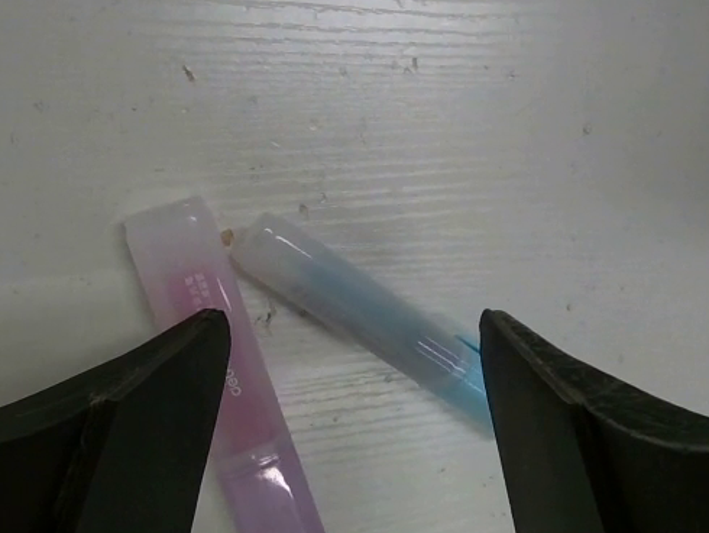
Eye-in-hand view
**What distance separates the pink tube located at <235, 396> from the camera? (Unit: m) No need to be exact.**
Close to 0.17 m.

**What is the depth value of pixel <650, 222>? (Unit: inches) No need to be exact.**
Somewhere near 8 in.

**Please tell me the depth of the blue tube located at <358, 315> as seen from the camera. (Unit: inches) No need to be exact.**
That's 7 in.

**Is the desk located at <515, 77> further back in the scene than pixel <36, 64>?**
yes

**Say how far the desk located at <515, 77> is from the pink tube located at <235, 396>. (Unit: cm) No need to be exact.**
13 cm

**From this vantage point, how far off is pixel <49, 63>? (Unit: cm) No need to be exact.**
The camera is 15 cm from pixel <49, 63>.

